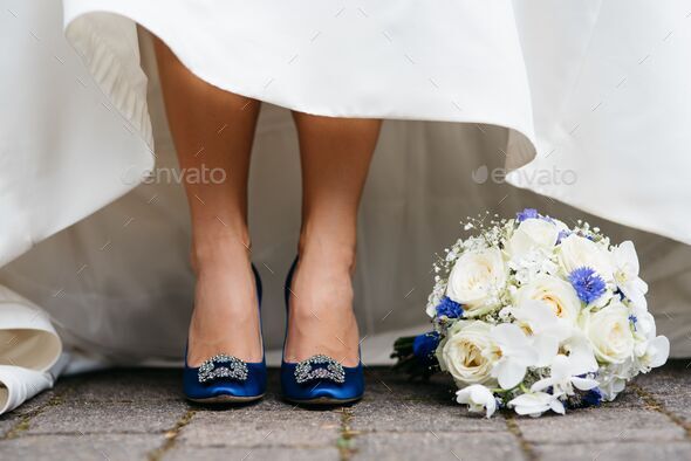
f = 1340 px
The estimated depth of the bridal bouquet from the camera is 129 cm.
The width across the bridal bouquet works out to 25 cm.
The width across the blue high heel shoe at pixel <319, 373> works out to 8 cm.
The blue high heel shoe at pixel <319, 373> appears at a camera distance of 134 cm.
